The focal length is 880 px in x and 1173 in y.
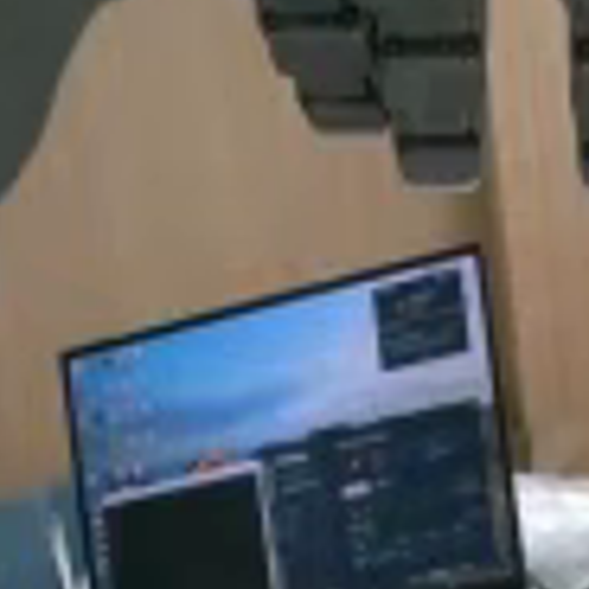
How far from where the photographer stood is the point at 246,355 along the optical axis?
1.097m

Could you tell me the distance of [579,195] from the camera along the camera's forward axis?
2.518 metres

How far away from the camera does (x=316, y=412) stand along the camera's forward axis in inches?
42.27

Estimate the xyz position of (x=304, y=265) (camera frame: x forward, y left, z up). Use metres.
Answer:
(2.804, -0.032, 0.062)

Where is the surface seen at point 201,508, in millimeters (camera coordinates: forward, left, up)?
(1087, 116, -202)

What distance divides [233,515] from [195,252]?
177.8 cm

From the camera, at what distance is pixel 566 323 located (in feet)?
8.228

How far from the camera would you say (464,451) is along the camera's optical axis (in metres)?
1.036

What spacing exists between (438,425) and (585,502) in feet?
0.739

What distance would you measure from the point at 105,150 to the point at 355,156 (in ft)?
2.544

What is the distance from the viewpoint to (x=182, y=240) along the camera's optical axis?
2819 mm

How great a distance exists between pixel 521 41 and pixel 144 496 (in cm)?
179.5

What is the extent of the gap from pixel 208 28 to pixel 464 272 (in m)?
1.905

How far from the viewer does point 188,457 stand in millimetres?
1096

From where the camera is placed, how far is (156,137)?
2.819 metres

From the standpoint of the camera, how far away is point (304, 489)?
106.7cm

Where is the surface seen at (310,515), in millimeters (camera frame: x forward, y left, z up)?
(1063, -20, -205)
